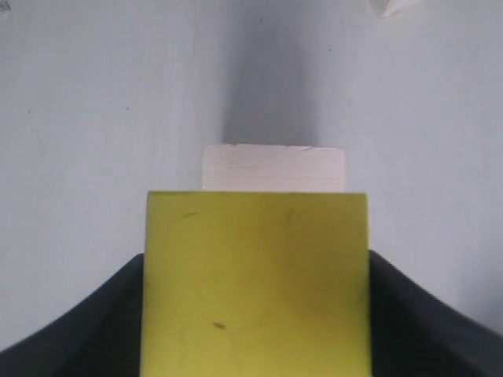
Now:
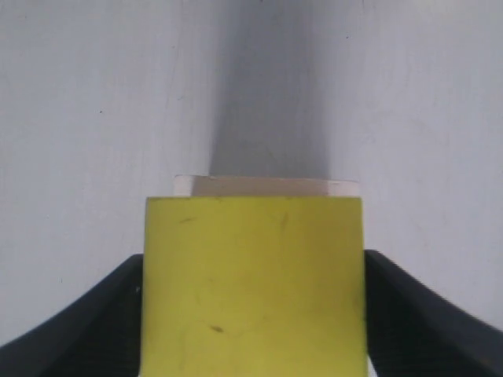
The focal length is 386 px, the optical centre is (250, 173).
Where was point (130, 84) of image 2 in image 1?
[152, 85]
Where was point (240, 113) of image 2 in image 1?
[243, 109]
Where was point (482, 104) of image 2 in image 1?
[437, 102]
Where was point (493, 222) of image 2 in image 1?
[449, 195]
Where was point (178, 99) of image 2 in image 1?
[192, 97]
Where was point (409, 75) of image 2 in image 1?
[380, 79]
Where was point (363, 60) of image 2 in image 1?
[343, 67]
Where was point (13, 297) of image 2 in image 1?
[48, 264]
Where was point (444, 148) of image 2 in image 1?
[409, 136]
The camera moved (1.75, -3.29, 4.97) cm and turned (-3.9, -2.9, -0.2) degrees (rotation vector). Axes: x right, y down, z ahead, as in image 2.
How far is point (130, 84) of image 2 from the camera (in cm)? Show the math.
Match in image 1: (152, 85)
Lens distortion: small
Corrected for the turn = (152, 85) rotated by (3.9, 2.9, 0.2) degrees = (171, 58)
Parallax in x = 171 − 130 = 41 px
Pixels from centre = 171 − 250 = -79 px
Depth = (focal length × move right − pixels from centre × move ahead) ÷ parallax = (386 × 1.75 − (-79) × 4.97) ÷ 41 = (675.5 − (-392.63)) ÷ 41 = 1068.13 ÷ 41 = 26.1 cm
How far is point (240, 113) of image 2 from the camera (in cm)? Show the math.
Match in image 1: (243, 109)
Lens distortion: small
Corrected for the turn = (243, 109) rotated by (3.9, 2.9, 0.2) degrees = (263, 82)
Parallax in y = 82 − 113 = -31 px
Pixels from centre = 82 − 173 = -91 px
Depth = (focal length × move down − pixels from centre × move ahead) ÷ parallax = (386 × (-3.29) − (-91) × 4.97) ÷ (-31) = (-1269.94 − (-452.27)) ÷ (-31) = -817.67 ÷ (-31) = 26.4 cm
